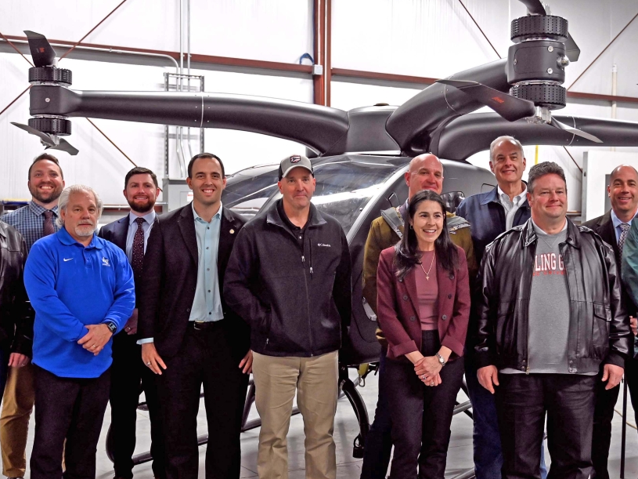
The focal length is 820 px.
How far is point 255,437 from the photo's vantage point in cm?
612

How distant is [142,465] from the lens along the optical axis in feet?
17.3

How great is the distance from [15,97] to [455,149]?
6.59m

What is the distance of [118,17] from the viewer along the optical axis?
442 inches

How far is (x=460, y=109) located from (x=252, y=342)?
7.24 feet

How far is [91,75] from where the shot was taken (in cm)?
1114

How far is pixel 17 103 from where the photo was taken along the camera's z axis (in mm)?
10667

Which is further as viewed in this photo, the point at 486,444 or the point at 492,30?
the point at 492,30

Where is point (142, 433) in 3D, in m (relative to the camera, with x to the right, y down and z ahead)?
(-1.33, 1.47, 6.23)

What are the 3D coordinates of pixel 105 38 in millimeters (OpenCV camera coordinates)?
(-2832, -2660, 11179)

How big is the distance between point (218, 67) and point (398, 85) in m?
2.96

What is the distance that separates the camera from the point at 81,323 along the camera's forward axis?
398cm

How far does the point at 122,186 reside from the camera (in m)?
11.4

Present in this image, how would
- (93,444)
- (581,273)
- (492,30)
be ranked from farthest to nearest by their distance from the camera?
1. (492,30)
2. (93,444)
3. (581,273)

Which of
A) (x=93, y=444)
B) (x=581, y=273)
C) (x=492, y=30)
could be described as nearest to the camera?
(x=581, y=273)

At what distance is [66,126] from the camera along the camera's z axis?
17.6ft

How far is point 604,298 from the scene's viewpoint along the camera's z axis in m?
3.59

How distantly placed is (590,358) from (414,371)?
0.78m

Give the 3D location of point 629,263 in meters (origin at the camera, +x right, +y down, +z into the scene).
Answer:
(1.44, 0.11, 3.73)

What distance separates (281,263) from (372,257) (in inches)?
17.4

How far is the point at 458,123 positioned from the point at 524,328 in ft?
9.90

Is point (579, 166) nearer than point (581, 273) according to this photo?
No

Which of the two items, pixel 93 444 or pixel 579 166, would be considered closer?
pixel 93 444
